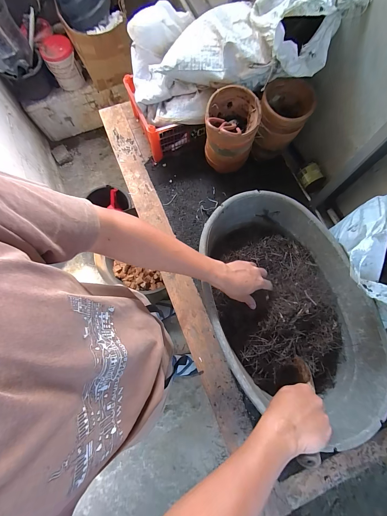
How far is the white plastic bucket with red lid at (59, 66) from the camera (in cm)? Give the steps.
Edge pixels: (49, 35), (76, 90)
Real span ≈ 34.2 cm
Span in the image = √((76 - 49)² + (90 - 35)²) = 61 px
Focal length ≈ 230 px
Depth = focal length · real span / span in the image = 230 · 34.2 / 61 = 129.0 cm
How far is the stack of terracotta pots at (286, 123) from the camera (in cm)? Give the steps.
Edge pixels: (286, 77), (272, 158)
Real span ≈ 26.2 cm
Span in the image = √((286 - 272)² + (158 - 77)²) = 82 px
Depth = focal length · real span / span in the image = 230 · 26.2 / 82 = 73.5 cm
